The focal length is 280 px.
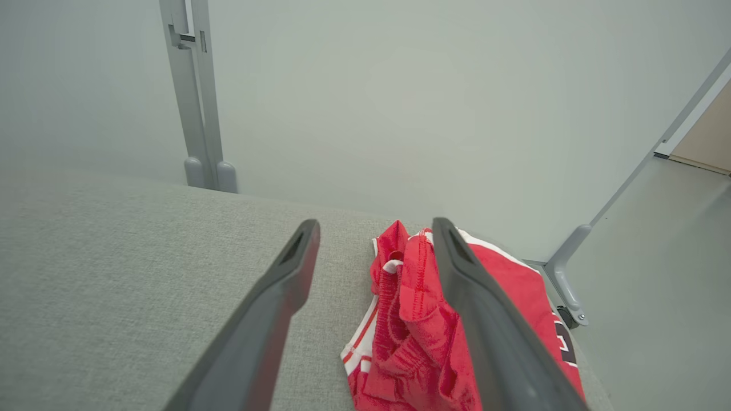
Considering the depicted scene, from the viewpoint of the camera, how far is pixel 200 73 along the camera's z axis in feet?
1.742

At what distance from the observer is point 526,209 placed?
0.748 m

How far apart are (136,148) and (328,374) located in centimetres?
68.2

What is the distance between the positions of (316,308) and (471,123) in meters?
0.514

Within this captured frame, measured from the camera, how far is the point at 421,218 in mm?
751

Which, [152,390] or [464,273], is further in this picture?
[152,390]

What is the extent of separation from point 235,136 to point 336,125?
22.3 cm

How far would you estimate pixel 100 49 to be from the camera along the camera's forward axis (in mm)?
496

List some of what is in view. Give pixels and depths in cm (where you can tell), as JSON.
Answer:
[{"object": "desk", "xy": [114, 257], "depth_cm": 25.2}, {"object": "garment", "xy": [422, 319]}]

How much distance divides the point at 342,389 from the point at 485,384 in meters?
0.183

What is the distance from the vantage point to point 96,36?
484 millimetres

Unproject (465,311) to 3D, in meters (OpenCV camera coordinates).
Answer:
(0.027, 0.029, 0.077)

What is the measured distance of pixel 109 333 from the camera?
20.2 cm

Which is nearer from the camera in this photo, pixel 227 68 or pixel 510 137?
pixel 227 68

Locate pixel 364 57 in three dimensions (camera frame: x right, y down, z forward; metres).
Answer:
(-0.003, -0.273, 0.520)

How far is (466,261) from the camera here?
0.085 metres

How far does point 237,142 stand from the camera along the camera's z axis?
617 millimetres

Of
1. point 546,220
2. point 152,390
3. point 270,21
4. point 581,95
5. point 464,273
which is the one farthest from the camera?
point 546,220
